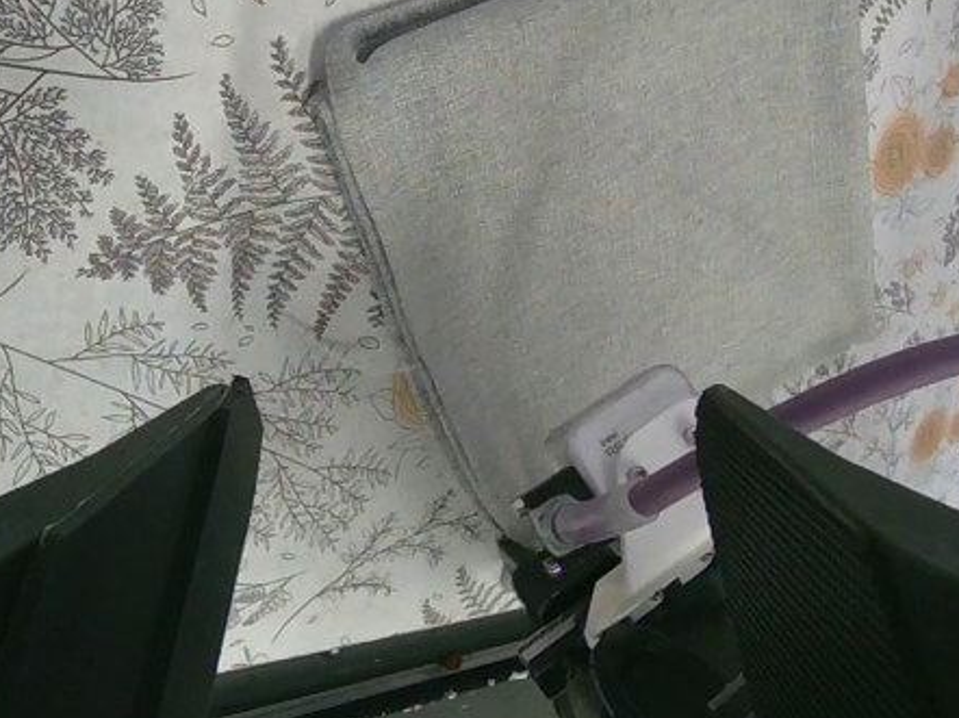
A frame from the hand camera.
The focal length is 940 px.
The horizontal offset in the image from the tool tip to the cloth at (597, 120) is 5 cm to the right.
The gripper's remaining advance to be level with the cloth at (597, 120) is 19 cm.
